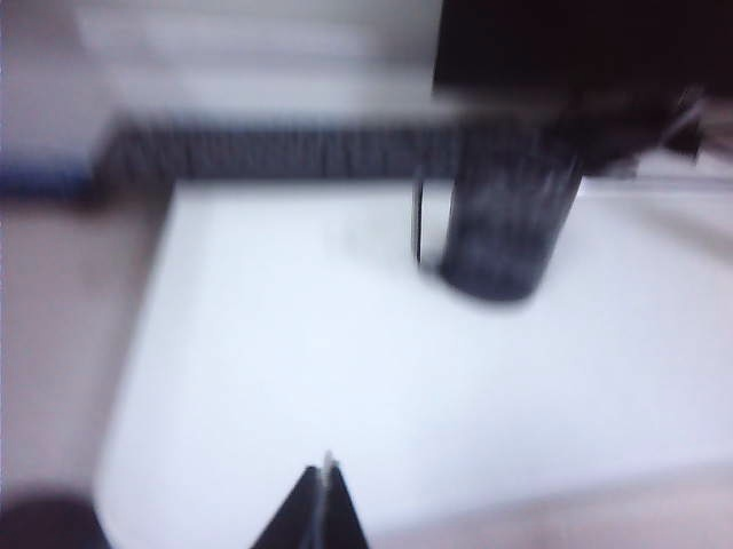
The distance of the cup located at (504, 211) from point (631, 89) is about 0.312 m.
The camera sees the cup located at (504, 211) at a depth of 0.307 m.
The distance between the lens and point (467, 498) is 0.233 m.
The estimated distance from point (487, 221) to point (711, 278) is 0.212 m.
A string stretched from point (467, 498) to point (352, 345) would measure 0.107 m.
